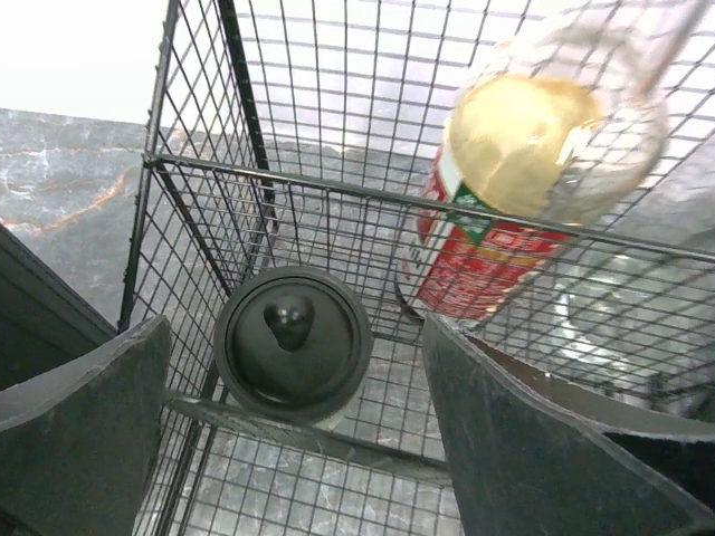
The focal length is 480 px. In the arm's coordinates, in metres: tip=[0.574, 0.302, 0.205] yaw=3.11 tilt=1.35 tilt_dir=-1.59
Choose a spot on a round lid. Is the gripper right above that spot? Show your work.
Round lid: at (291, 334)
Where the gripper would land: (298, 336)
Gap right in the image ≈ -0.003 m
Gap up in the image ≈ 0.002 m
Image right, in the arm's axes = (cos(yaw), sin(yaw)) = (cos(3.11), sin(3.11)) = (-1.000, 0.032)
Image up, in the arm's axes = (-sin(yaw), cos(yaw)) = (-0.032, -1.000)
Move = gap right × image right + gap up × image up = -0.003 × (-1.000, 0.032) + 0.002 × (-0.032, -1.000) = (0.003, -0.002) m
Goal = tip + move = (0.574, 0.302) + (0.003, -0.002) = (0.577, 0.300) m
Length of the move = √(0.003² + (-0.002)²) = 0.004 m
Lined up (within 0.02 m)? 0.004 < 0.02, so yes
